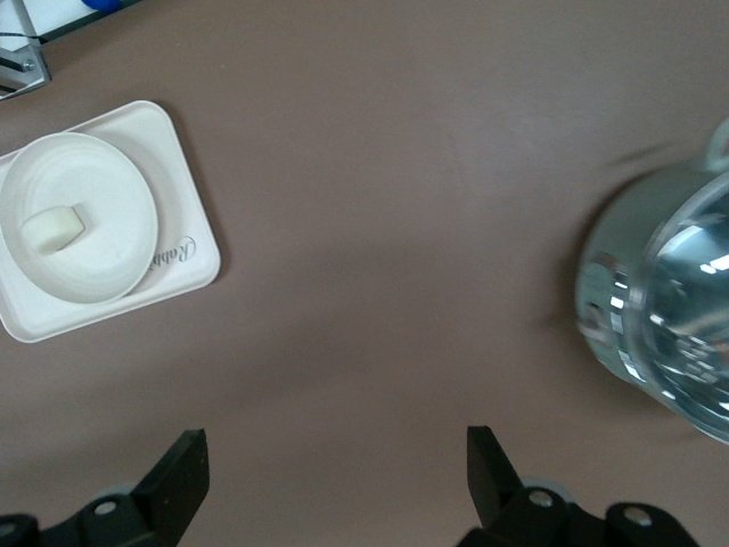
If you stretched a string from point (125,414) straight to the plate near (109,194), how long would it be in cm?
roughly 27.9 centimeters

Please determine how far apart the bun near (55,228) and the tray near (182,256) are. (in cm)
Estimated: 16.3 centimeters.

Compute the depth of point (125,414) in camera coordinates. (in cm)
Close to 56.3 centimeters.

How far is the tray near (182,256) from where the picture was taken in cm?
Looks like 51.8 centimeters.

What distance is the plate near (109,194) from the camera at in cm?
Close to 51.7 centimeters.

